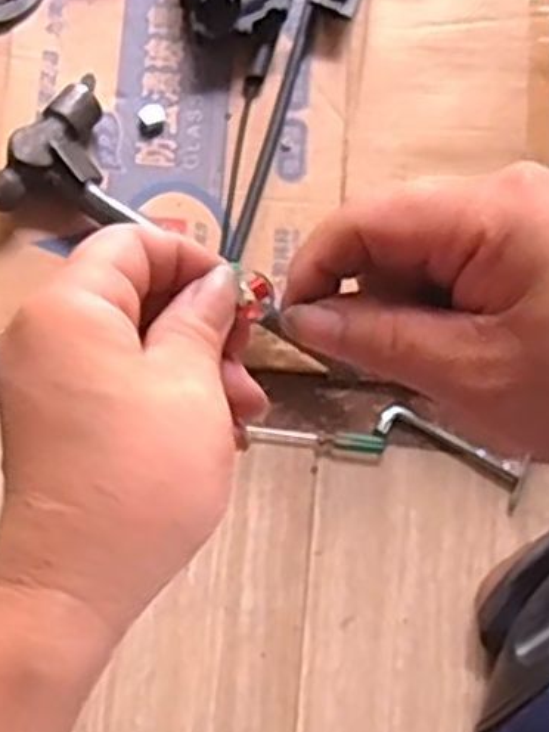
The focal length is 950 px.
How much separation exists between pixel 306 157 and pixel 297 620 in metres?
0.384

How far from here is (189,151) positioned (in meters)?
0.809

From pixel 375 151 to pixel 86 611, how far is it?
25.85 inches

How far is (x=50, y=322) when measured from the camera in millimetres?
258

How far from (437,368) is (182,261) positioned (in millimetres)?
85

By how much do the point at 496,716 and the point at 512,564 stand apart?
0.124 metres

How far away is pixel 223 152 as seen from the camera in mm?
812

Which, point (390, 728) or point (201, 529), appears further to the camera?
point (390, 728)

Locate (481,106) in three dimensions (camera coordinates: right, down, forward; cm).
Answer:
(17.2, -21.8, 83.8)

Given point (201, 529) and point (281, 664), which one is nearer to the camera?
point (201, 529)

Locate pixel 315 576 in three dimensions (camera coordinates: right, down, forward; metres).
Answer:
(0.030, 0.165, 0.742)

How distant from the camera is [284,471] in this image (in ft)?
2.498

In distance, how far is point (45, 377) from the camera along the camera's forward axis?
25.1cm

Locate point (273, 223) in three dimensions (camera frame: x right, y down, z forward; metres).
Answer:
(-0.003, -0.117, 0.799)

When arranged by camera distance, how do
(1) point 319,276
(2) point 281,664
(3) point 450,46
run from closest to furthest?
(1) point 319,276 → (2) point 281,664 → (3) point 450,46

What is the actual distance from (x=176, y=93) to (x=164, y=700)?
1.645 ft

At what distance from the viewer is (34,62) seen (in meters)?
0.811

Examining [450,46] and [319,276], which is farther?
[450,46]

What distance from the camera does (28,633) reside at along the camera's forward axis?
0.759ft

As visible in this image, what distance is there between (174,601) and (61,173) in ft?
1.141

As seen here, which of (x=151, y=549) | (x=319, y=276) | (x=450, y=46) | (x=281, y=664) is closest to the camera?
(x=151, y=549)

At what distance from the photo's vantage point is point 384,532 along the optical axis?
0.755m

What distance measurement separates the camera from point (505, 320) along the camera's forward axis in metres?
0.264
